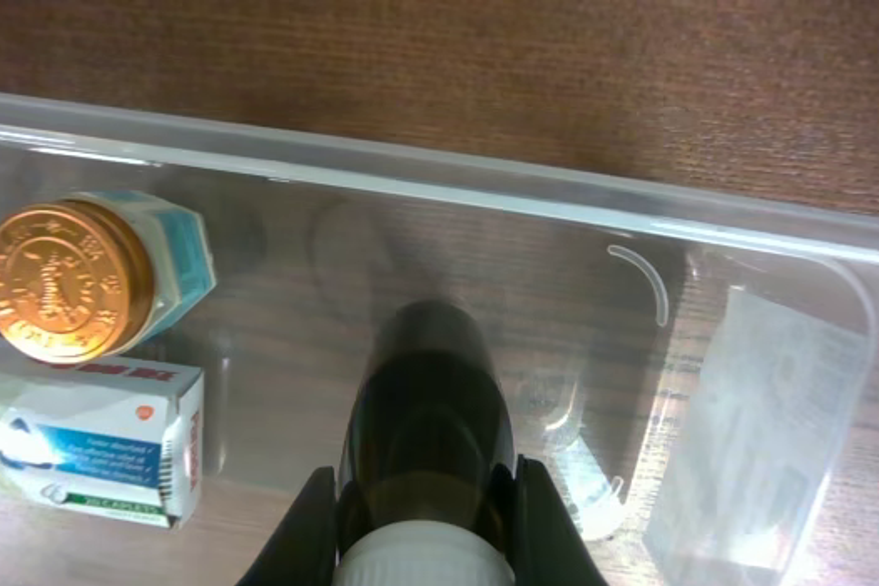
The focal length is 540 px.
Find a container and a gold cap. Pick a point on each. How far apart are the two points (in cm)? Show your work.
Container: pixel (702, 319), depth: about 17.2 cm
Gold cap: pixel (67, 277), depth: about 12.6 cm
Offset in the image plane: about 17.5 cm
Depth offset = 17.2 - 12.6 = 4.6 cm
Distance = sqrt(offset in the image plane^2 + depth offset^2) = sqrt(17.5^2 + 4.6^2) = 18.1 cm
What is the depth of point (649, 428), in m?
0.182
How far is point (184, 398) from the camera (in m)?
0.164
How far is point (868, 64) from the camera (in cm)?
15.1
